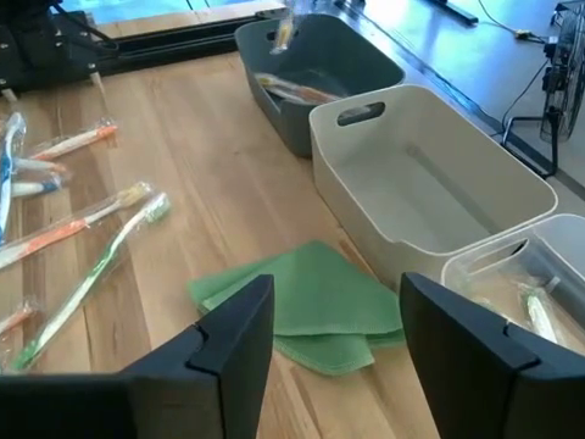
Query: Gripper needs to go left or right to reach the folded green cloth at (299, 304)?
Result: Left
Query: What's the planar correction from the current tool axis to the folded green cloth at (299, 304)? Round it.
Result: 2 centimetres left and 12 centimetres down
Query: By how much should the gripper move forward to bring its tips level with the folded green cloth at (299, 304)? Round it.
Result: Roughly 17 centimetres
